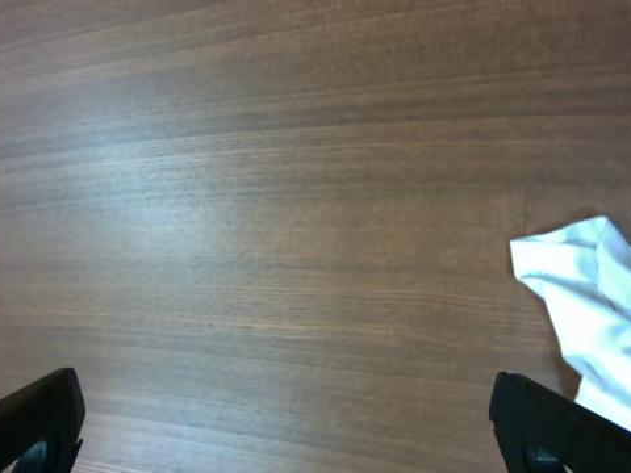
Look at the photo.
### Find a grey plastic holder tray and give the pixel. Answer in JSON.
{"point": null}

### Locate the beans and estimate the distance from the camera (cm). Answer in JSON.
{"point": null, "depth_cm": null}

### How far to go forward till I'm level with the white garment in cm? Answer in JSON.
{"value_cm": 12.2}

